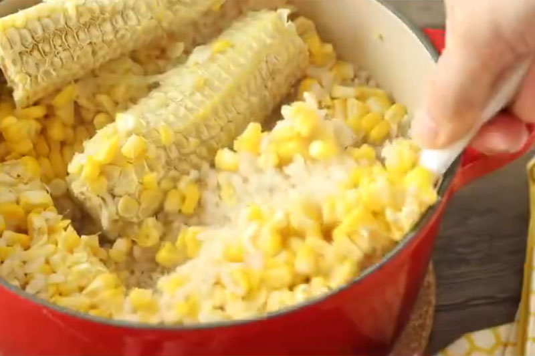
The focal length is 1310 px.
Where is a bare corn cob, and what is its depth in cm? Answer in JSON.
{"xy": [185, 125], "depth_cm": 63.4}
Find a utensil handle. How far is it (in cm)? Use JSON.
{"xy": [488, 113], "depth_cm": 56.6}
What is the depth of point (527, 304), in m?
0.68
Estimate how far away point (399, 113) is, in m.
0.66
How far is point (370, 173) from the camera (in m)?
0.60
